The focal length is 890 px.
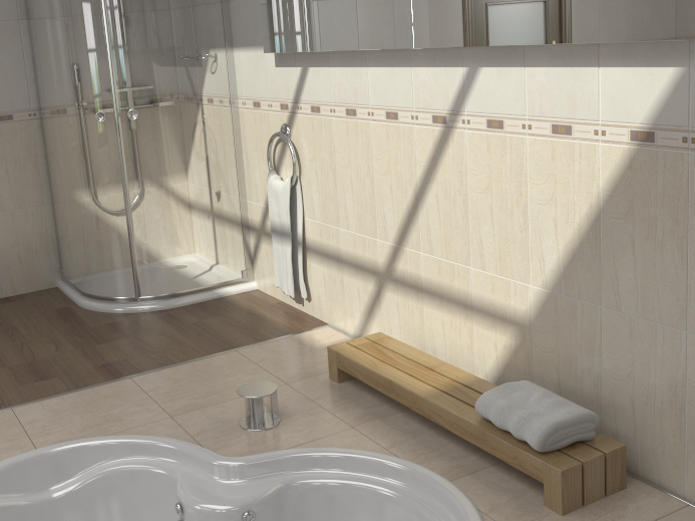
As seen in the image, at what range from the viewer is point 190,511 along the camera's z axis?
2.88 meters

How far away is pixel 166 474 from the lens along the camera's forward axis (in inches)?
121

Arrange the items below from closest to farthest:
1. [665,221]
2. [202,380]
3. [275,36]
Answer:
1. [665,221]
2. [202,380]
3. [275,36]

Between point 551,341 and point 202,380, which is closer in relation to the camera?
point 551,341

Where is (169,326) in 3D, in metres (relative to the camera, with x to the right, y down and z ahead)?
(-0.89, 0.33, 4.42)

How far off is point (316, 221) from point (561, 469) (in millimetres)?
1965

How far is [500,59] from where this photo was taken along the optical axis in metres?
2.94

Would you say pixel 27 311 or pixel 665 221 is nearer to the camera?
pixel 665 221

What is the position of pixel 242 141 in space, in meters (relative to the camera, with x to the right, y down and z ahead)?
(-0.57, -0.65, 4.76)

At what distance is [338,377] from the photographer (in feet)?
11.8

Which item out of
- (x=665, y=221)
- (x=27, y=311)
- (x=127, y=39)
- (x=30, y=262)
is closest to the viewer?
(x=665, y=221)

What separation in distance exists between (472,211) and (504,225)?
17 cm

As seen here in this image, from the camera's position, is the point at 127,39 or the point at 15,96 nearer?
the point at 127,39

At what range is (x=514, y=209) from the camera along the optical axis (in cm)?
303

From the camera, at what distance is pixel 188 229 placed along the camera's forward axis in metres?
4.70

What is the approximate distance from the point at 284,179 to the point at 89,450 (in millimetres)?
1767

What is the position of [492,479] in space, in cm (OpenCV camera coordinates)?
(45, 67, 282)

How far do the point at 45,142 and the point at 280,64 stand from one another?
1.63m

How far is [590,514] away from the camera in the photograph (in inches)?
103

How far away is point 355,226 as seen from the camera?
3927 mm

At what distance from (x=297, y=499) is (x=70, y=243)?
252 centimetres

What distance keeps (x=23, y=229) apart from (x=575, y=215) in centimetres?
345

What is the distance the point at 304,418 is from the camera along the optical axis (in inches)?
130
